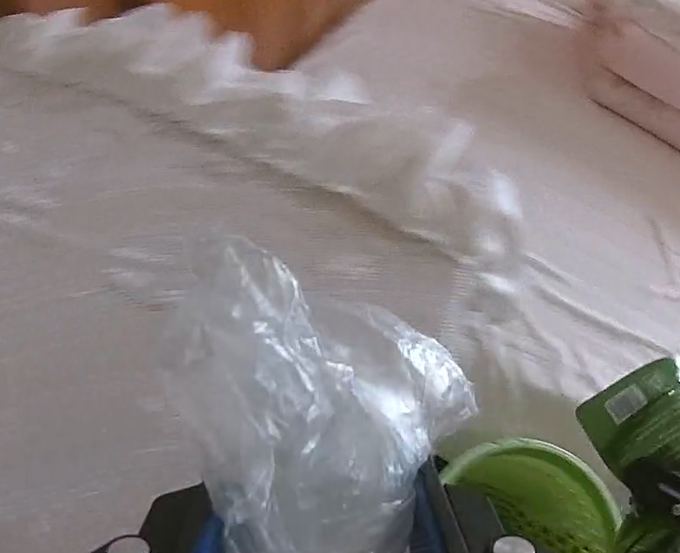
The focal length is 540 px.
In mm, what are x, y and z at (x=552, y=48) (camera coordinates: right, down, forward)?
(555, -607, 1240)

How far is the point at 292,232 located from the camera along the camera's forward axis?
297 millimetres

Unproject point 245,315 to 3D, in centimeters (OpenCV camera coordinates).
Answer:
(-1.9, 0.8, 10.4)

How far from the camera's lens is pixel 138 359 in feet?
0.788

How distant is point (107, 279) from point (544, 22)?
148.4cm

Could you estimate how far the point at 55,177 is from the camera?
0.980ft

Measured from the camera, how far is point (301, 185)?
317 millimetres

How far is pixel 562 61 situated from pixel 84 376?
4.401ft

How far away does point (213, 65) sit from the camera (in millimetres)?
349

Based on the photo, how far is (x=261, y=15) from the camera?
751 mm

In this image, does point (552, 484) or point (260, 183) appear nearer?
point (260, 183)

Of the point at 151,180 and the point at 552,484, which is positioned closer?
the point at 151,180

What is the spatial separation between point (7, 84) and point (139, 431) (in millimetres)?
320

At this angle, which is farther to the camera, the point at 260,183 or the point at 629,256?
the point at 629,256

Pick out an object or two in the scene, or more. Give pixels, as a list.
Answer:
- green mesh basket [539, 499]
- crumpled clear plastic bag [313, 447]

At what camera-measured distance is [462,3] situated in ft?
4.193

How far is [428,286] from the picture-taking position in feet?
0.955

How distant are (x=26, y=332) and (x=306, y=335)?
0.664ft
